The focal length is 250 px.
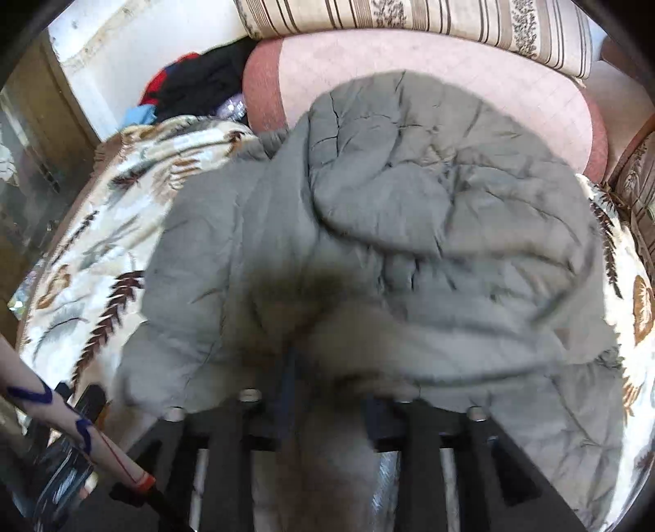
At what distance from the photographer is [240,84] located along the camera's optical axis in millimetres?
394

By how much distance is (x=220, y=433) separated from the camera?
0.194 feet

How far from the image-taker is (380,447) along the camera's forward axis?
0.066m

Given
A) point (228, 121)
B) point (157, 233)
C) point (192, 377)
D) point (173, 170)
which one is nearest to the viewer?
point (192, 377)

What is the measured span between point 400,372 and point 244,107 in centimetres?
55.8

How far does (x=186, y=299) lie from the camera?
0.189 meters

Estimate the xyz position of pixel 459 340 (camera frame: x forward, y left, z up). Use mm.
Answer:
(140, -86, -37)

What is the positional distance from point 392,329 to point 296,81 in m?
0.417

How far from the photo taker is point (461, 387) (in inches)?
5.47

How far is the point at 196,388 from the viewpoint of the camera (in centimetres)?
15.5

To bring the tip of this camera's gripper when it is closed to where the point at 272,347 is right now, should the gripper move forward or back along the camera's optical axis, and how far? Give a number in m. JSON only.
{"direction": "forward", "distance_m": 0.039}

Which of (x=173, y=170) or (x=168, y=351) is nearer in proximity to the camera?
(x=168, y=351)

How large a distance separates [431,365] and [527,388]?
9.0cm

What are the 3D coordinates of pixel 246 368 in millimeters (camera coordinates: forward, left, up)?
(164, 55, -61)

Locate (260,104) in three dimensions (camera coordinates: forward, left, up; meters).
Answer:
(0.373, 0.119, 0.333)

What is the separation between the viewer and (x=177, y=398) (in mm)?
150

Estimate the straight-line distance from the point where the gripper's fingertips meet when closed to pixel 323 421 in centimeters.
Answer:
5.7

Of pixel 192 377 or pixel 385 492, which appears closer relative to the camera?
pixel 385 492

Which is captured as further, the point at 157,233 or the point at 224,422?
the point at 157,233

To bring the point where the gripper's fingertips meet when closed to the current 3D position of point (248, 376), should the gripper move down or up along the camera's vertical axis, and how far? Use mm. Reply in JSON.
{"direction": "down", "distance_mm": 29}

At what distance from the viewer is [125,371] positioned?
15.8cm

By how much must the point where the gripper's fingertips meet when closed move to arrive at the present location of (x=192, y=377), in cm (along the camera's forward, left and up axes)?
(3.1, 10.0, -3.5)

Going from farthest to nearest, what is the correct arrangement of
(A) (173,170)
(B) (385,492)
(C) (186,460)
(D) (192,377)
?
1. (A) (173,170)
2. (D) (192,377)
3. (B) (385,492)
4. (C) (186,460)

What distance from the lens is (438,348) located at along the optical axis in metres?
0.139

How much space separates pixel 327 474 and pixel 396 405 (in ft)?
0.328

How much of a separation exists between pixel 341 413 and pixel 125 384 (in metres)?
0.181
